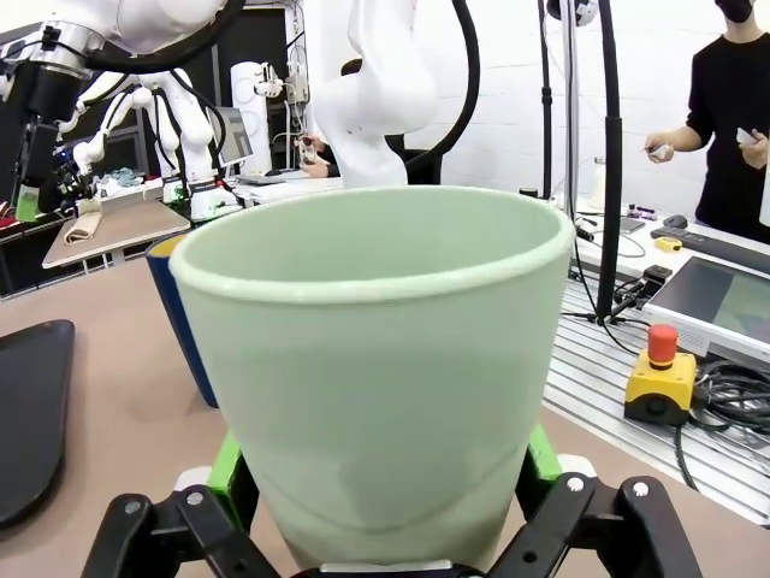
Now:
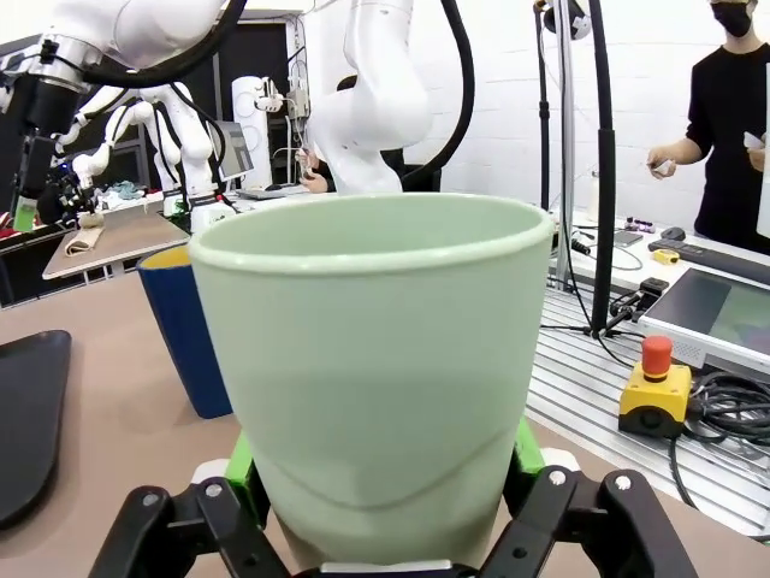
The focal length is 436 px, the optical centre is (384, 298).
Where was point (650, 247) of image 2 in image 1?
[652, 234]
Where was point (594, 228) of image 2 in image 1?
[598, 215]
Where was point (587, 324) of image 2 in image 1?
[592, 311]
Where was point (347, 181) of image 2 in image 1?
[351, 166]
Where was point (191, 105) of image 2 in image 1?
[191, 91]
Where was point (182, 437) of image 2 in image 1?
[192, 427]
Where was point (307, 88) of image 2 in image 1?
[306, 73]
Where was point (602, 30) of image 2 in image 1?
[610, 19]
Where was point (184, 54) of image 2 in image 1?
[188, 39]
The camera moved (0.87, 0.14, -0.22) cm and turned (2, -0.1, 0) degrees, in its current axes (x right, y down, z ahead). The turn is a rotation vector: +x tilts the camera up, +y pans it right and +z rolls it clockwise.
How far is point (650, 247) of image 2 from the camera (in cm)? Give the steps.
In image 1: (652, 234)
Lens distortion: too large to triangulate
Estimated depth ≈ 91.8 cm
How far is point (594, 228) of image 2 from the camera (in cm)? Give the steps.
In image 1: (598, 215)
Lens distortion: too large to triangulate
Estimated depth ≈ 113.7 cm
